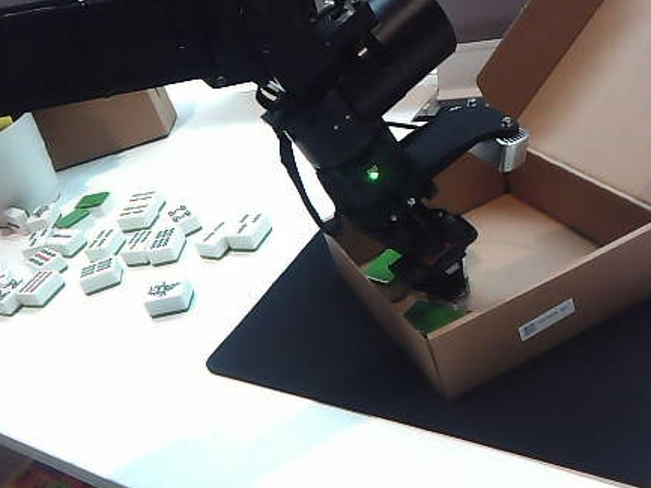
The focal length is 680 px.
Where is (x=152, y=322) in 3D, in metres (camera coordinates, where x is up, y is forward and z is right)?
(-0.079, 0.678, -0.175)

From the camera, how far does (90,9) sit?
357mm

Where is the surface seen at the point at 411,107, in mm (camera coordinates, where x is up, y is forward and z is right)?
(178, 915, 111)

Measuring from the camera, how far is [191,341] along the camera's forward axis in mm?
630

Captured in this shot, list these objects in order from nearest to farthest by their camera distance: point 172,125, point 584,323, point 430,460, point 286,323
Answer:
point 430,460
point 584,323
point 286,323
point 172,125

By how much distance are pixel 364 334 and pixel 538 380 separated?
0.481ft

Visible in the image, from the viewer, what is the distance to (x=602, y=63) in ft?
1.963

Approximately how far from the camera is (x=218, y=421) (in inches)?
21.00

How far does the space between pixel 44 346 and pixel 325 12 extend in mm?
472

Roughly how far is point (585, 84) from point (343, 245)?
244 mm

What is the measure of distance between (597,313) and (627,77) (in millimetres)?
206

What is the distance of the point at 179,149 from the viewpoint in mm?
1045

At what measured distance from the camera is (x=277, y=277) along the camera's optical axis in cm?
67.3

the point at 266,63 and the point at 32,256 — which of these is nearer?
the point at 266,63

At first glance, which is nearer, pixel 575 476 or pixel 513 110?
pixel 575 476

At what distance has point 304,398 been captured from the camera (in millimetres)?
525

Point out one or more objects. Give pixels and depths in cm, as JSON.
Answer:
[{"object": "small carton", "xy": [99, 123], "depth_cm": 109.3}, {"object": "black mat", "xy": [635, 388], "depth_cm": 44.6}, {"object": "box", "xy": [573, 274], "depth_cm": 46.2}, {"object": "white cup", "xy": [17, 170], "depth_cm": 95.9}]

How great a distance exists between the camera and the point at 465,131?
0.482 metres
